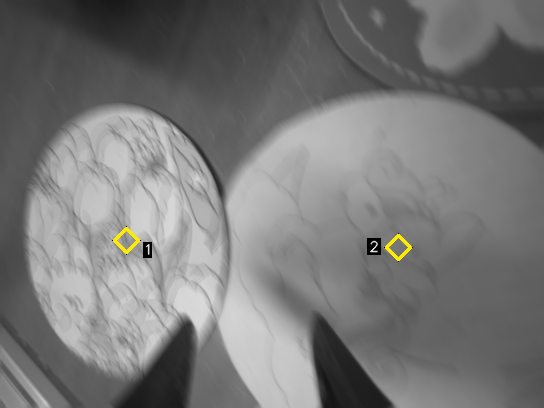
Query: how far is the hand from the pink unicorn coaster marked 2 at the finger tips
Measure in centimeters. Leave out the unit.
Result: 7.6
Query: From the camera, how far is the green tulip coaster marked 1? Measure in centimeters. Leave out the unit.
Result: 15.7
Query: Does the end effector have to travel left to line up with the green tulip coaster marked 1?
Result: Yes.
